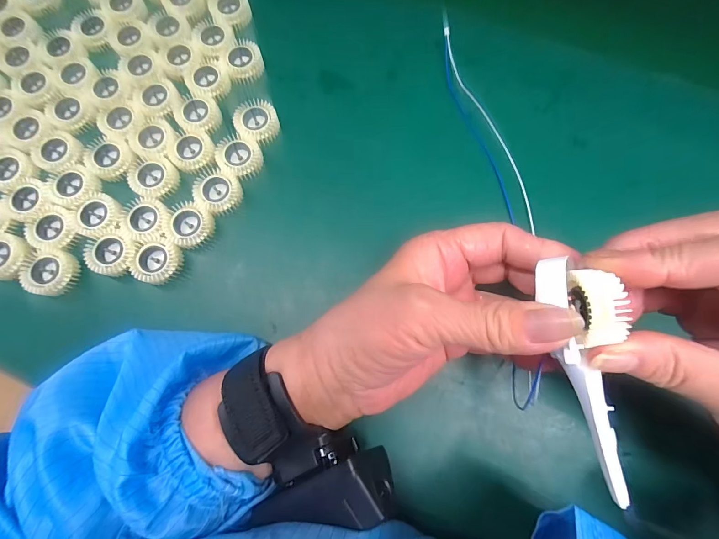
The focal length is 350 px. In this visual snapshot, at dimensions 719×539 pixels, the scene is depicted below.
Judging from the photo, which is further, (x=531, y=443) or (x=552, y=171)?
(x=552, y=171)

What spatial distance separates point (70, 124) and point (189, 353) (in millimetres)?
227

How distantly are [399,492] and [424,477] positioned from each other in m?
0.018

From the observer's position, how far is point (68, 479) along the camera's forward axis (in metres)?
0.144

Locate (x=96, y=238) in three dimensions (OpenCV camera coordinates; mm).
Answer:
(-186, -22, 245)

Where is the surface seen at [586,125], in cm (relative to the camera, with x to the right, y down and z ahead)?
(17.6, -11.1, 27.0)

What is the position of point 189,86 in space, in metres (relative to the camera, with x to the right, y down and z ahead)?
(-0.132, -0.142, 0.270)

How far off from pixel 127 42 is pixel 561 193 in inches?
14.37

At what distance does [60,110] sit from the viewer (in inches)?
10.73

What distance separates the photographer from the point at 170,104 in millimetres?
268

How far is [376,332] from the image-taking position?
146 mm

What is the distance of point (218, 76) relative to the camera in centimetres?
27.3

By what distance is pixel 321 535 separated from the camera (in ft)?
0.487

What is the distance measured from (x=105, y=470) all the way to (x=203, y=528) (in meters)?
0.054

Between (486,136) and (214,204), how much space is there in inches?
8.20

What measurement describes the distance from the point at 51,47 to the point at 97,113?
0.256 feet

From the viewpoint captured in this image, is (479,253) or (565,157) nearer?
(479,253)

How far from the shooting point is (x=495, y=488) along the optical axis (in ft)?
0.692

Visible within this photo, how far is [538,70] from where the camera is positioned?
28.3cm

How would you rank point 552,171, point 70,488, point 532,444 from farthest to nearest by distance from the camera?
point 552,171 > point 532,444 > point 70,488

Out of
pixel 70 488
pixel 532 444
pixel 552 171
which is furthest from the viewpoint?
pixel 552 171

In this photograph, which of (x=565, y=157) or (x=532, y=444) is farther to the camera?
(x=565, y=157)

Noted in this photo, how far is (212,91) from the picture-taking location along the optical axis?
0.271 metres
